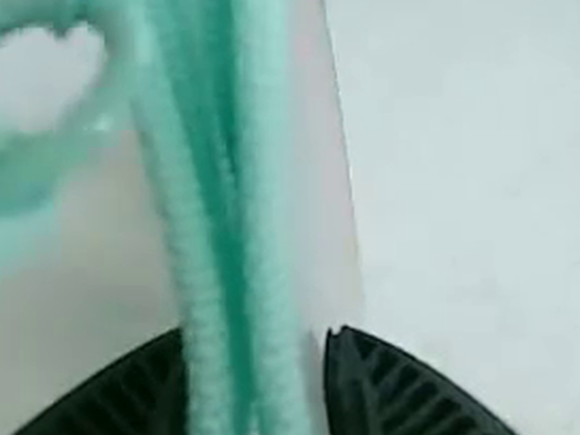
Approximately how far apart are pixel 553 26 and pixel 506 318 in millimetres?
145

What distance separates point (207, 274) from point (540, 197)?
0.233 m

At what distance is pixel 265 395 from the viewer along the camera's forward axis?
0.392ft

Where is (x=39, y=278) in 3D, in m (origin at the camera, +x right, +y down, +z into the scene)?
(-0.079, 0.019, 0.306)

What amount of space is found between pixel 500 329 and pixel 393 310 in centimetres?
3.4

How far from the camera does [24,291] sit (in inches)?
11.92

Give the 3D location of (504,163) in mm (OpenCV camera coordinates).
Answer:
(77, -19, 342)

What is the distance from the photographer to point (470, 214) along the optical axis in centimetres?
32.6

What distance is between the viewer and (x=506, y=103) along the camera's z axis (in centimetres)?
36.0

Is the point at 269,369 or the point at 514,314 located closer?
the point at 269,369

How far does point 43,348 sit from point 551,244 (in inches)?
6.55

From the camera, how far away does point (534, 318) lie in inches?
11.87

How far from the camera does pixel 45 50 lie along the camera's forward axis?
1.228ft

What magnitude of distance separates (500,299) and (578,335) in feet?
0.086

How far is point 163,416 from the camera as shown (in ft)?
0.387

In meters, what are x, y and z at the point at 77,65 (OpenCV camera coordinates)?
(-0.081, -0.058, 0.369)

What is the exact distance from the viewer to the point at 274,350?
0.119 metres

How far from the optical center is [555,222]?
325 millimetres

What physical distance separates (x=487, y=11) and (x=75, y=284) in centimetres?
20.3
